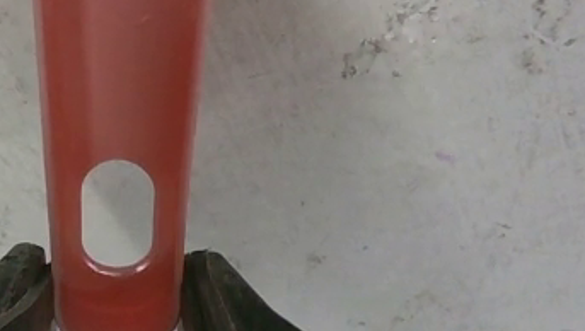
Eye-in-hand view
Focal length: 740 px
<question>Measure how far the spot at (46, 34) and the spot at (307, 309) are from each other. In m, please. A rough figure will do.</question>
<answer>0.12 m.</answer>
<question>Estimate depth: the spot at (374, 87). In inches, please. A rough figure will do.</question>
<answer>7 in.</answer>
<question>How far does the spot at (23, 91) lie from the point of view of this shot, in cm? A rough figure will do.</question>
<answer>16 cm.</answer>
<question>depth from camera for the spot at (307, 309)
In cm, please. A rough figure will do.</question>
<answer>21 cm.</answer>
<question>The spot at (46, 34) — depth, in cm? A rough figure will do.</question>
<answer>11 cm.</answer>
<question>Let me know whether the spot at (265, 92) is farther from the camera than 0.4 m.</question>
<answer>No.</answer>
